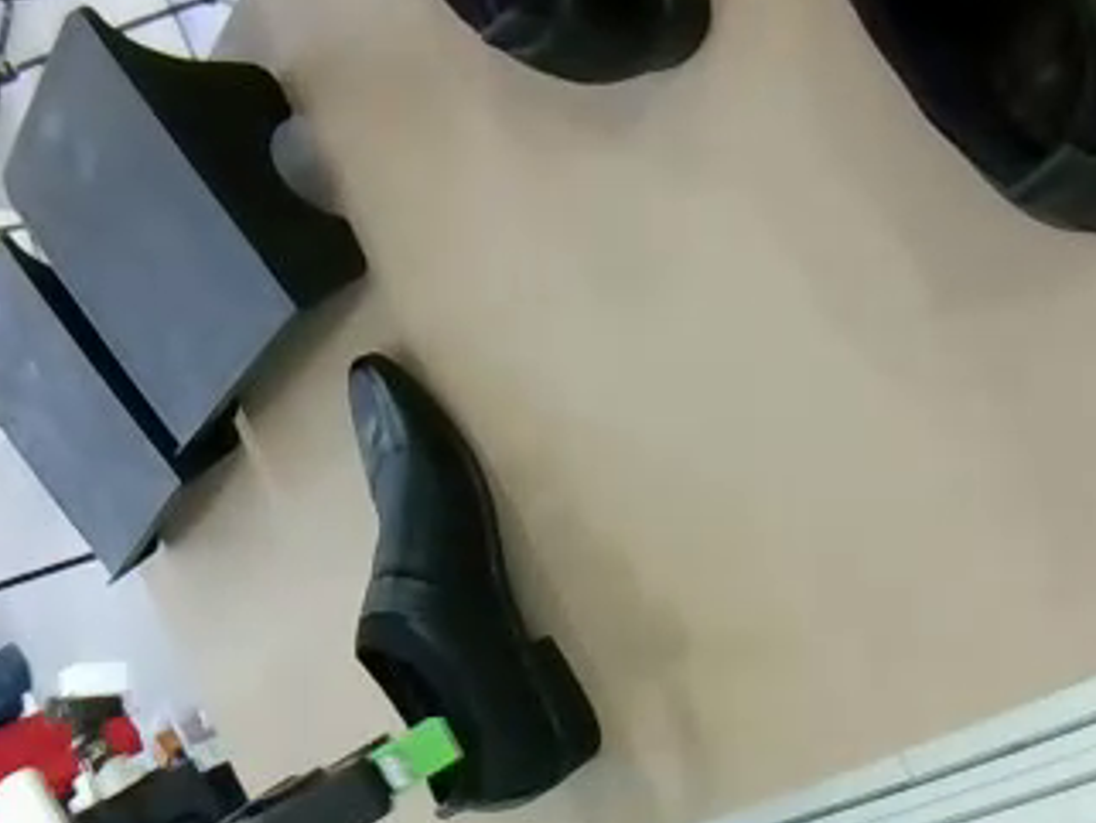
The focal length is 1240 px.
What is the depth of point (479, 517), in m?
0.69
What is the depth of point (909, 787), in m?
0.73
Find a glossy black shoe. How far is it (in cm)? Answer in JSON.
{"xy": [442, 636], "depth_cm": 65.2}
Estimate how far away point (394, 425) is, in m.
0.69
